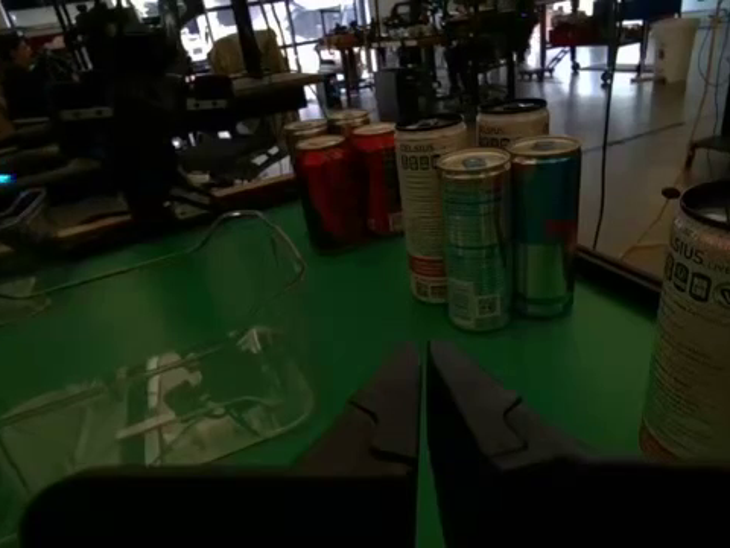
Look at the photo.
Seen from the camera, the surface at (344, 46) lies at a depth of 151.9 in.
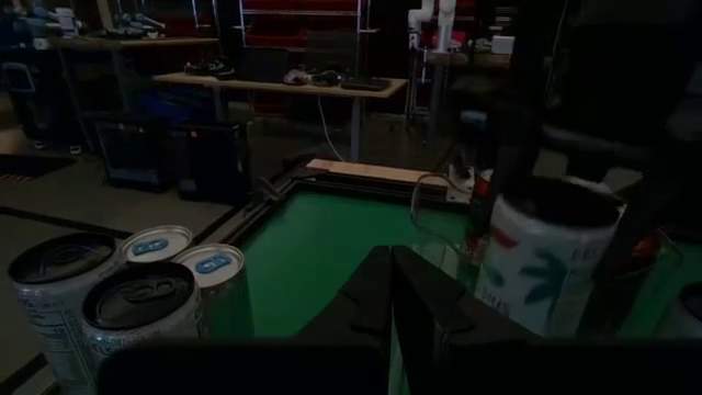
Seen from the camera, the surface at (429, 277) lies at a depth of 3.2 in.
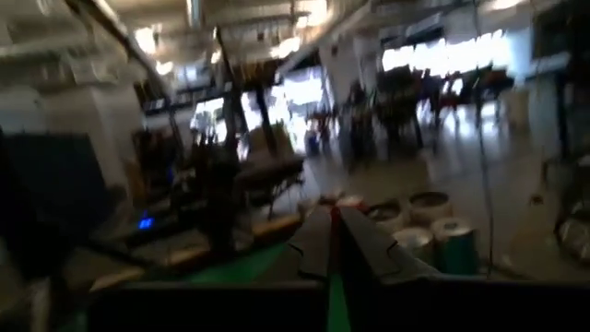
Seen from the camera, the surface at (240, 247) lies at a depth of 30.7 in.
